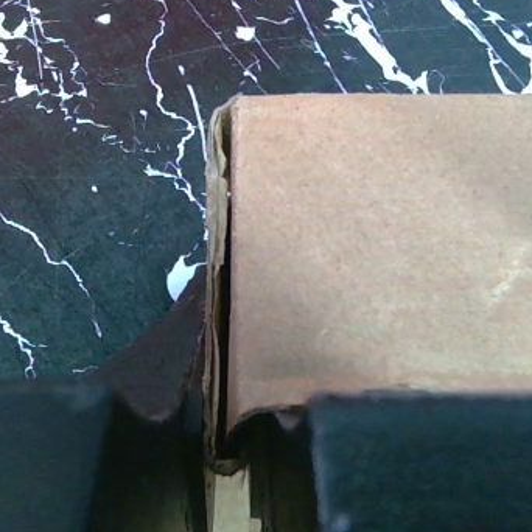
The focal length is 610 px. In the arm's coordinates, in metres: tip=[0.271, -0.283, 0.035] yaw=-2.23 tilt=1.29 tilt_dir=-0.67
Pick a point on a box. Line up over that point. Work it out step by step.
Box: at (470, 243)
Going straight down, the gripper lands at: (230, 284)
Error right in the picture ≈ 0.027 m
Error up in the picture ≈ -0.016 m (measured in the arm's xy plane; from this camera angle, the point appears above the landing spot)
Picture right, in the arm's axes = (cos(yaw), sin(yaw)) = (cos(-2.23), sin(-2.23)) = (-0.612, -0.790)
Picture up, in the arm's axes = (-sin(yaw), cos(yaw)) = (0.790, -0.612)
Move = error right × picture right + error up × picture up = 0.027 × (-0.612, -0.790) + (-0.016) × (0.790, -0.612) = (-0.029, -0.012) m
New position = tip + move = (0.271, -0.283) + (-0.029, -0.012) = (0.242, -0.295) m
Length of the move = √((-0.029)² + (-0.012)²) = 0.031 m
Already lined up (within 0.02 m)? 0.031 ≥ 0.02, so no
